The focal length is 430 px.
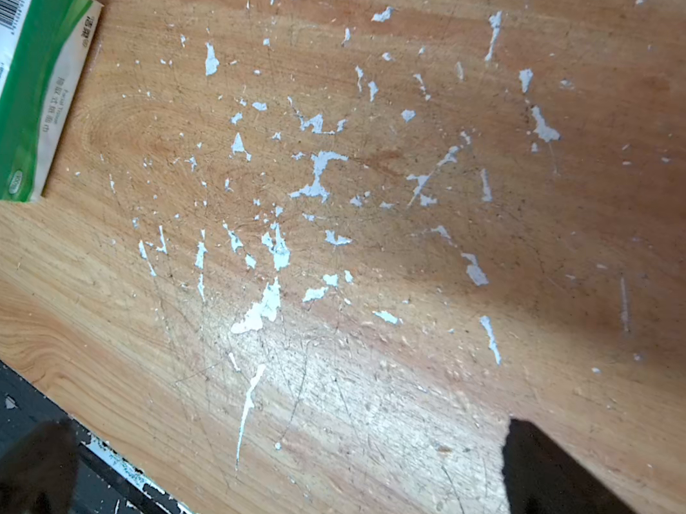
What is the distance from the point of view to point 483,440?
20.6cm

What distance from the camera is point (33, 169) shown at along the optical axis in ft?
0.88

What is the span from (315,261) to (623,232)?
133 millimetres

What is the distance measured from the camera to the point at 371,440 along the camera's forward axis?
0.22 meters

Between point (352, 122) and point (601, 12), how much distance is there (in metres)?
0.11

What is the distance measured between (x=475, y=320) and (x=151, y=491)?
0.679 feet

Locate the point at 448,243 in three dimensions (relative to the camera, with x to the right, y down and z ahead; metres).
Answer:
(0.047, -0.007, 0.207)

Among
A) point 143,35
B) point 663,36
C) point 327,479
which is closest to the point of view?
point 663,36

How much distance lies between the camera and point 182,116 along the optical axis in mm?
246

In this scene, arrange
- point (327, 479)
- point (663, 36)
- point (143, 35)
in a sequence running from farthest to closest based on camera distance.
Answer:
point (143, 35), point (327, 479), point (663, 36)

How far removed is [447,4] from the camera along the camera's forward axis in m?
0.20

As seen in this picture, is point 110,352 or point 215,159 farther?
point 110,352

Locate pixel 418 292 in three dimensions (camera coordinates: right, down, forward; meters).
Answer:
(0.034, 0.014, 0.211)

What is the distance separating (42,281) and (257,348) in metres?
0.17

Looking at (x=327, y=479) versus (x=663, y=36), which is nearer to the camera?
(x=663, y=36)

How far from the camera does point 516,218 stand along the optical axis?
0.20m

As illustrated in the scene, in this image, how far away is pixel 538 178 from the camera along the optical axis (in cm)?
19.6

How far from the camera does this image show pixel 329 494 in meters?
0.23

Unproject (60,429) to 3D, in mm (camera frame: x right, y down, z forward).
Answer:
(-59, 33, 88)

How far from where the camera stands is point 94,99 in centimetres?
26.6

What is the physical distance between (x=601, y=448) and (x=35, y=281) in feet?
1.09

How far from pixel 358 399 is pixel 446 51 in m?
0.16

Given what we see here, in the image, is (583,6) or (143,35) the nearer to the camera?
(583,6)
